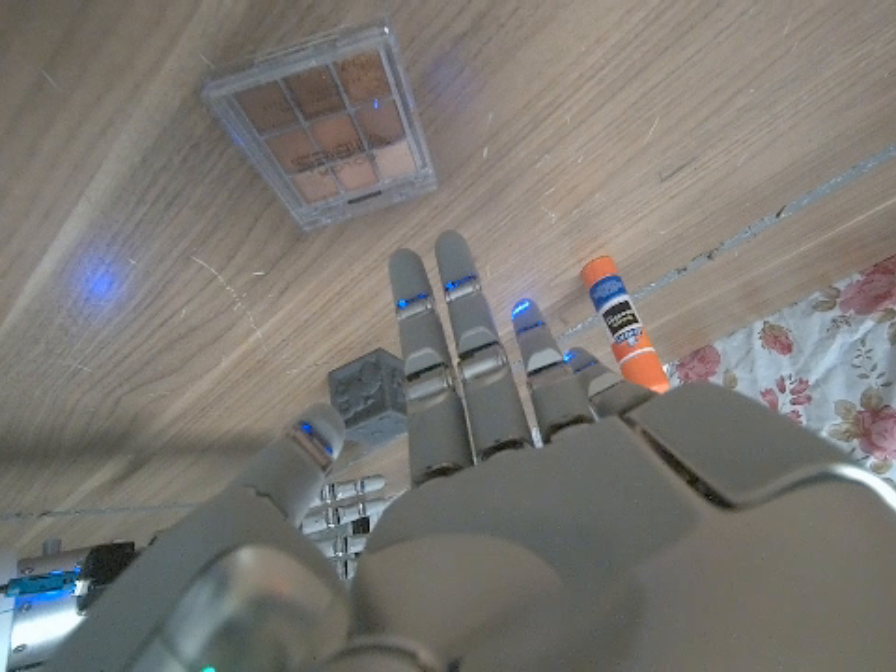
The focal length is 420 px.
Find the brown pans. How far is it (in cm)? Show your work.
Location: (322, 146)
Opposite edges: (270, 152), (396, 110)
Span in the image = √((396 - 270)² + (152 - 110)²) = 133 px
True span ≈ 5.5 cm
Depth = focal length × true span / span in the image = 420 × 5.5 / 133 = 17.4 cm
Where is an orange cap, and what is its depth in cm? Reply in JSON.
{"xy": [644, 370], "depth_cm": 29.0}
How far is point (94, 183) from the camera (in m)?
0.174
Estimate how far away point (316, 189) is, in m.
0.196
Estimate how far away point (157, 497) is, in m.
0.501
